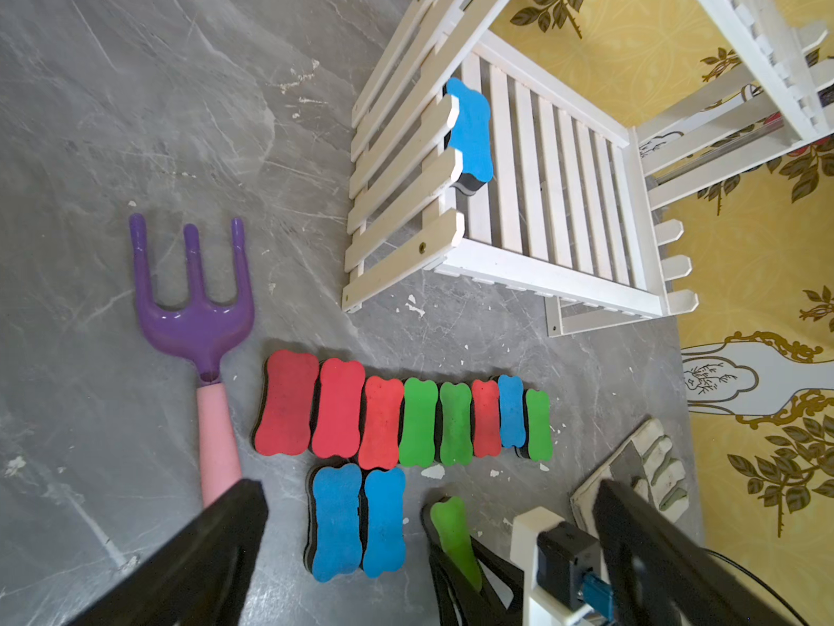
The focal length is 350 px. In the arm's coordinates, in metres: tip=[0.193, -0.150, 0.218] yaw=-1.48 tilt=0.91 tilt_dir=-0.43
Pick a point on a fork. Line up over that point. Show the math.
Fork: pixel (190, 311)
Where the gripper would land: (274, 444)
Offset right in the image ≈ -0.064 m
Offset up in the image ≈ 0.086 m
Image right, in the arm's axes = (cos(yaw), sin(yaw)) = (cos(-1.48), sin(-1.48)) = (0.091, -0.996)
Image up, in the arm's axes = (-sin(yaw), cos(yaw)) = (0.996, 0.091)
Move = offset right × image right + offset up × image up = -0.064 × (0.091, -0.996) + 0.086 × (0.996, 0.091) = (0.080, 0.072) m
New position = tip + move = (0.193, -0.150) + (0.080, 0.072) = (0.273, -0.078) m
Distance to move = √(0.080² + 0.072²) = 0.108 m
Already lined up (within 0.02 m)? 0.108 ≥ 0.02, so no
